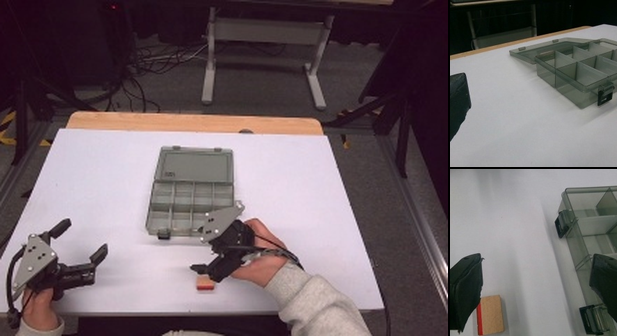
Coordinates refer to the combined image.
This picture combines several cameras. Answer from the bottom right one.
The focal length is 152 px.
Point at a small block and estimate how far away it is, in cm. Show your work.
Pixel: (491, 314)
Endpoints: (476, 316), (502, 313)
Apparent span = √((502 − 476)² + (316 − 313)²) = 26 px
Real span ≈ 2.5 cm
Distance from the camera = focal length × real span ÷ apparent span = 152 × 2.5 ÷ 26 = 14.6 cm
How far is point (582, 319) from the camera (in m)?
0.163
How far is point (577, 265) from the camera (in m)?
0.183
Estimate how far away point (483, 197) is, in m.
0.235
